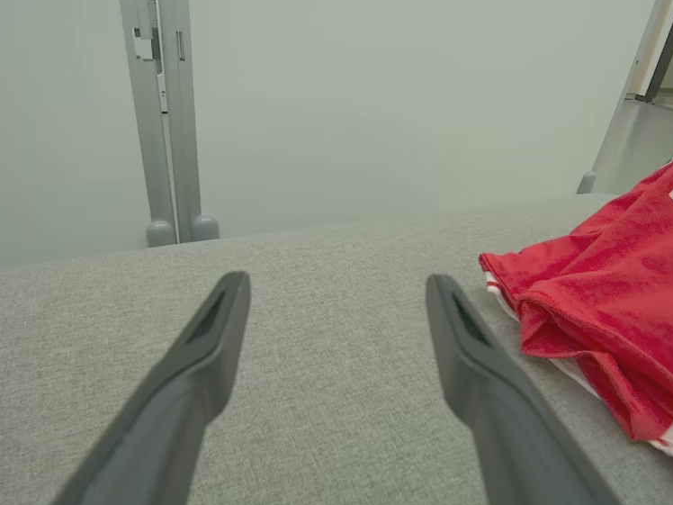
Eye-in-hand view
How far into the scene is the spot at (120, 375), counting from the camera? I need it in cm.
22.5 centimetres.

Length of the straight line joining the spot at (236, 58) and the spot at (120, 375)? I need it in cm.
51.3 centimetres.

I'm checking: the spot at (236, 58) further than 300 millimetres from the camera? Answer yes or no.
Yes.

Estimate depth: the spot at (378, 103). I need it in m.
0.747 metres.

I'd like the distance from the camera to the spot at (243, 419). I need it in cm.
20.8 centimetres.

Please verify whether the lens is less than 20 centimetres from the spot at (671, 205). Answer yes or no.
No.

